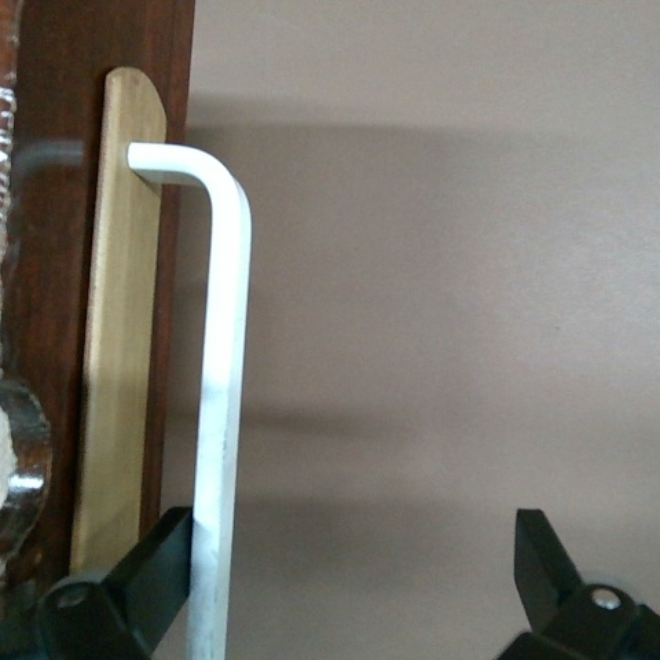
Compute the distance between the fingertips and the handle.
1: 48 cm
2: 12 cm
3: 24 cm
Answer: 2: 12 cm
